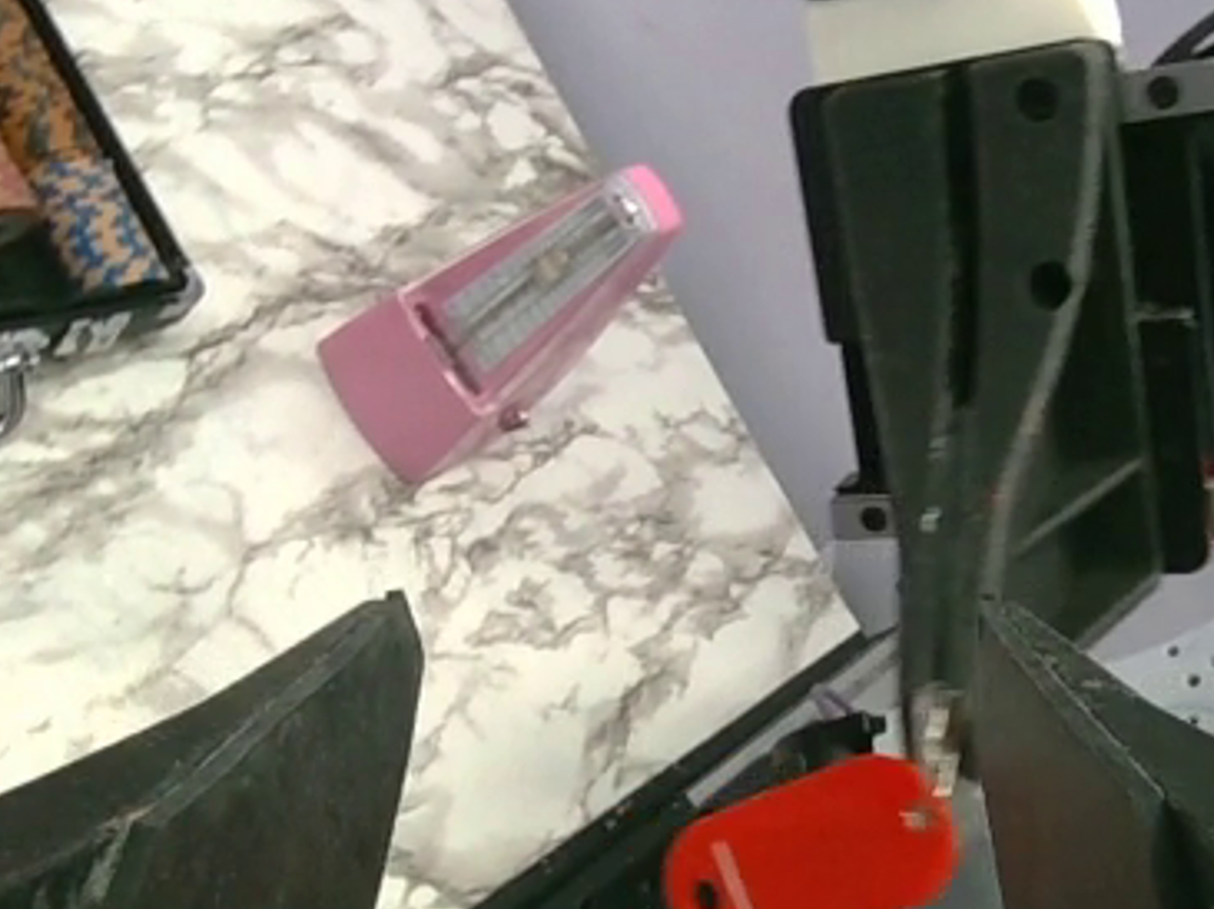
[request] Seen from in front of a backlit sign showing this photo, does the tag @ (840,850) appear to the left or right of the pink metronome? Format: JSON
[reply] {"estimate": "right"}
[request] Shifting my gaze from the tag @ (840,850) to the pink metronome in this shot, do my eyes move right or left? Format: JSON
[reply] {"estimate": "left"}
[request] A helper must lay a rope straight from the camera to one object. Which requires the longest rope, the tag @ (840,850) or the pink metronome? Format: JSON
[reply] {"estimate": "the pink metronome"}
